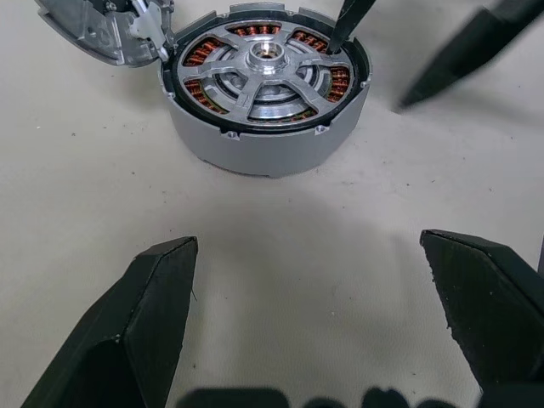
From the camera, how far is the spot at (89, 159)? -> roughly 0.140 m
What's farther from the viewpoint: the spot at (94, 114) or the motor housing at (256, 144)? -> the spot at (94, 114)
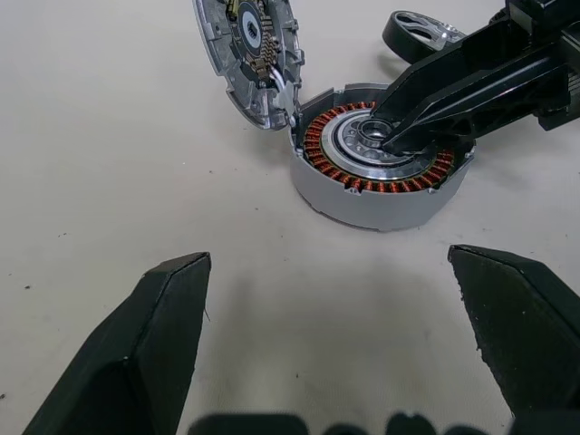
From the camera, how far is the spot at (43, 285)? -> roughly 0.145 m
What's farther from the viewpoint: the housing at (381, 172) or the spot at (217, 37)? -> the housing at (381, 172)
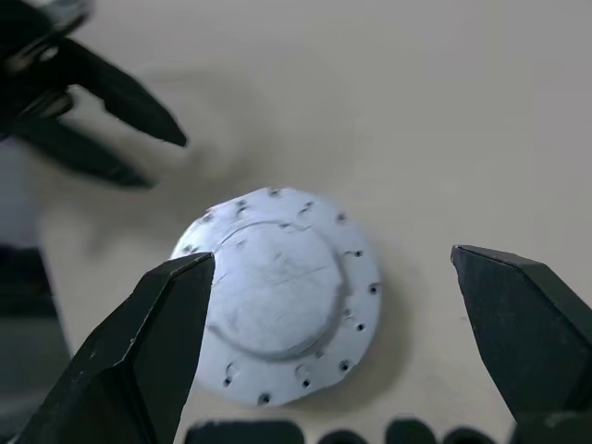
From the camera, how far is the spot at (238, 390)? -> roughly 0.147 m
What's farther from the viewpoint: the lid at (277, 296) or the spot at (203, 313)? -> the lid at (277, 296)
